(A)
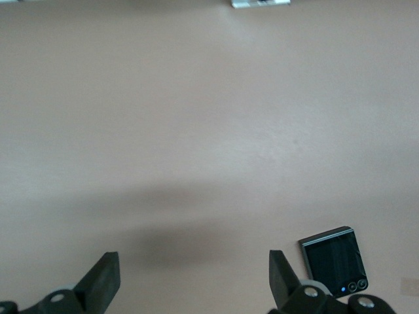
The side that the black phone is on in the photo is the right.
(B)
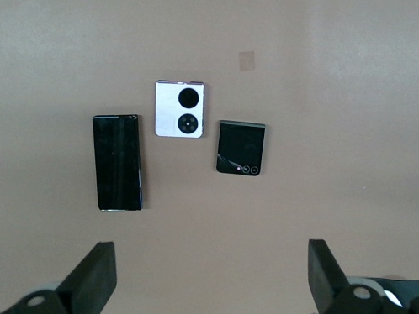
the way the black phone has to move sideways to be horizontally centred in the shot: right.
